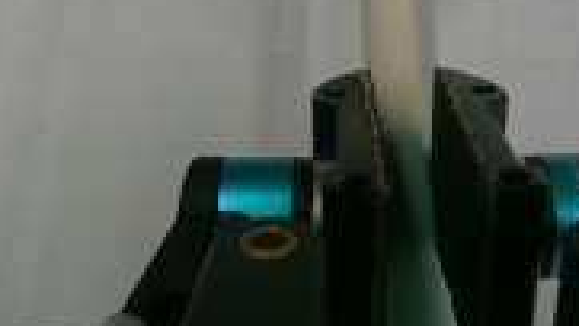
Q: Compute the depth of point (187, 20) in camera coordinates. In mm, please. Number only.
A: 149
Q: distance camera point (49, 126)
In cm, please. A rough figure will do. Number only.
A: 14
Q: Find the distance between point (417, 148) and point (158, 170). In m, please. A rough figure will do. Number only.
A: 0.06
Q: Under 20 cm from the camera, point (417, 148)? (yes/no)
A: Yes.
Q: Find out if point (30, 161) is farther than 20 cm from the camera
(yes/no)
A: No.
